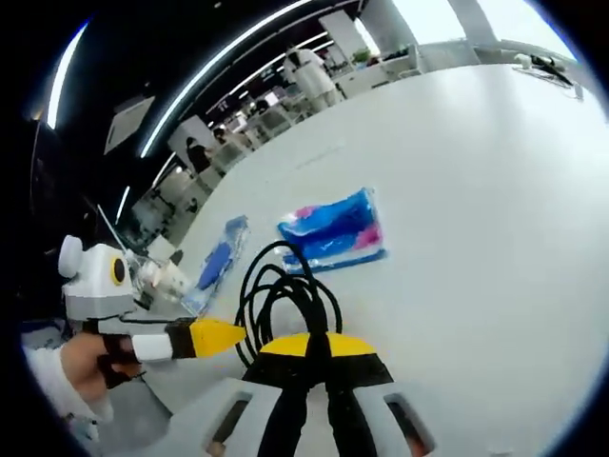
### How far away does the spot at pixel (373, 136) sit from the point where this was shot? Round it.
Estimated at 15 inches.

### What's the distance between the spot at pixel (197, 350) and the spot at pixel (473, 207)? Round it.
The distance is about 11 inches.

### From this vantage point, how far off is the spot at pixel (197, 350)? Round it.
It's roughly 5 inches from the lens.

